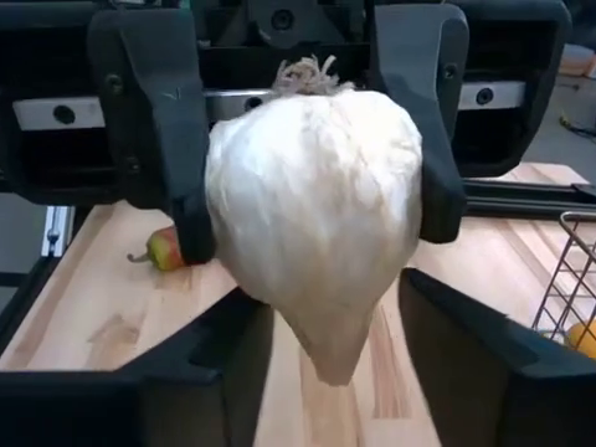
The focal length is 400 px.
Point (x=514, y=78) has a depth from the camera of 0.139 meters.
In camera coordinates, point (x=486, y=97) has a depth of 0.139 meters.
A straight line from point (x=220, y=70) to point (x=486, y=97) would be 0.091 meters long.
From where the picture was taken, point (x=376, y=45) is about 0.110 meters away.
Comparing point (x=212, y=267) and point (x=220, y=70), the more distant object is point (x=212, y=267).
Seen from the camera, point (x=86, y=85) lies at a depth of 0.131 meters.
